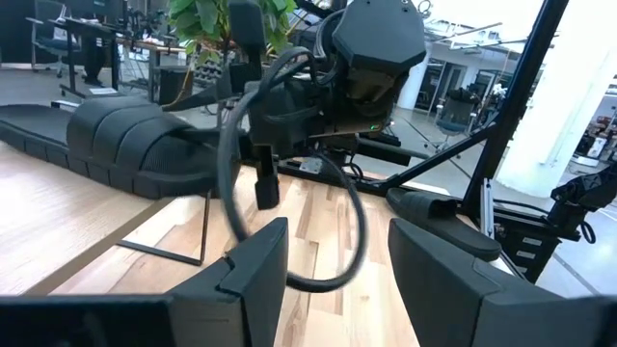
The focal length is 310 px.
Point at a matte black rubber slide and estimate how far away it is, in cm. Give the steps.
Location: (425, 207)
Edges: (389, 189), (500, 247)
Size in pixels = √((500 - 389)² + (247 - 189)²) = 125 px
Physical size ≈ 26.0 cm
Depth = focal length × physical size / size in pixels = 310 × 26.0 / 125 = 64.5 cm
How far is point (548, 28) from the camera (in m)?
0.613
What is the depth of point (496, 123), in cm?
68.9
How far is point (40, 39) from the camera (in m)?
3.406
